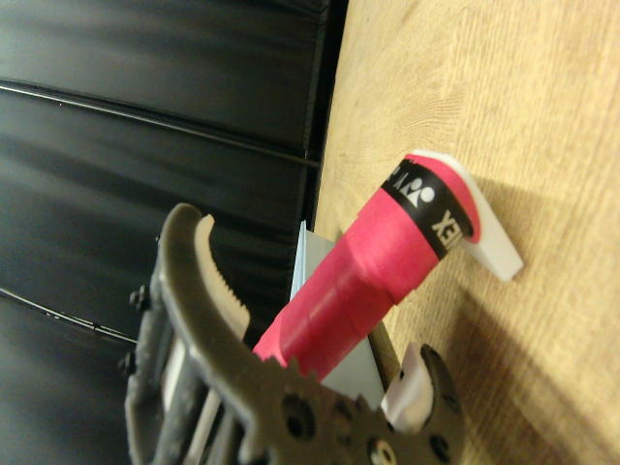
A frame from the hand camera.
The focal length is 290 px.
[request] What is the distance between the surface at (149, 81) and the surface at (72, 130), measured point to point, in centimetres?
[reply] 21.3 cm
[request] need distance the surface at (31, 423) to the surface at (301, 200)
(in centimetres)
[reply] 74.7 cm
[request] Can you estimate how far the surface at (304, 95) is from the surface at (148, 177), in centimetres?
[reply] 39.1 cm
